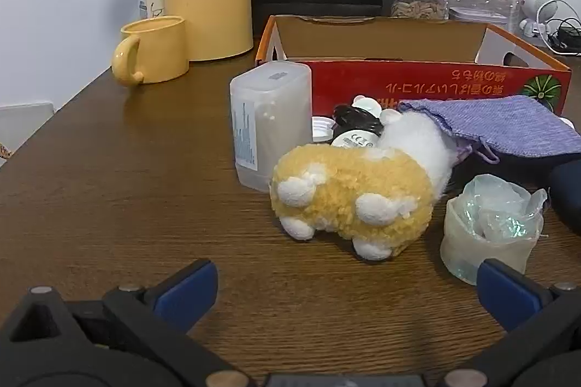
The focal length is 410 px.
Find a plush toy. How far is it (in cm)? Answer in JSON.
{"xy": [356, 198], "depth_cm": 22.2}
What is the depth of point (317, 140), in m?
0.348
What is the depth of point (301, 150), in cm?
25.3
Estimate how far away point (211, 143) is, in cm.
36.9
